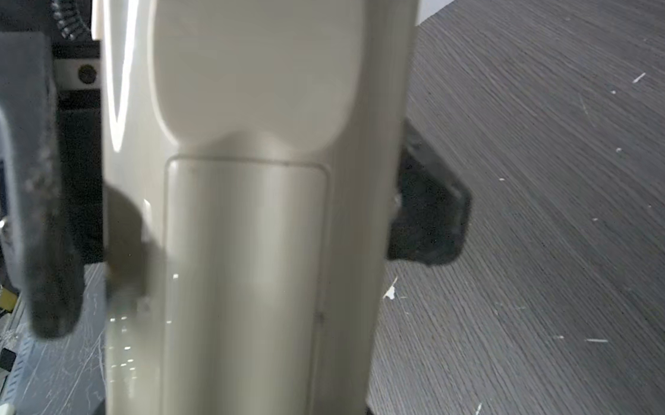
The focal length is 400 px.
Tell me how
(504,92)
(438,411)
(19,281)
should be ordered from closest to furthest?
1. (19,281)
2. (438,411)
3. (504,92)

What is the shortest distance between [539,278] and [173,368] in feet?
1.02

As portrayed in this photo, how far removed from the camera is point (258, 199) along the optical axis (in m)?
0.06

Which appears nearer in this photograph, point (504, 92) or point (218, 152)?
point (218, 152)

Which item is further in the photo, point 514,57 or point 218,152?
point 514,57

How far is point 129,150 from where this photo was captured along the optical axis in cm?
5.4

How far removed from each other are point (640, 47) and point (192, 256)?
44.8 centimetres

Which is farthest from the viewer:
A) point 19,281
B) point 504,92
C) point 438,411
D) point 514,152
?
point 504,92

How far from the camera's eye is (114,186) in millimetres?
57

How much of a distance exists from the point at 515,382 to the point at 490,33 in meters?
0.35

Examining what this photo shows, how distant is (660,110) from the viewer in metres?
0.36

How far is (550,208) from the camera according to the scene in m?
0.35

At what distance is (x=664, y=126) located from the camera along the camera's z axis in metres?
0.35

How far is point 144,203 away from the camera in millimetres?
55

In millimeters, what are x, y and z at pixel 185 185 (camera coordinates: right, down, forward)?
(-21, -3, 54)

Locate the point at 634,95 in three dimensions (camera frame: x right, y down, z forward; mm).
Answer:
(221, -83, 373)

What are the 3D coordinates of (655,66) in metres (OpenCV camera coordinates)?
(0.239, -0.105, 0.379)

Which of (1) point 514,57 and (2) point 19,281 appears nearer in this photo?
(2) point 19,281

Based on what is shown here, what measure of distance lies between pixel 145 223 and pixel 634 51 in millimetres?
448

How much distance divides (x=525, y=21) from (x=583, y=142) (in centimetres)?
17.3

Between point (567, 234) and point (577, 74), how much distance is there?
0.502 feet

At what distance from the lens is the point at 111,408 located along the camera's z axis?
2.54 inches

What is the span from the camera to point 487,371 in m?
0.30
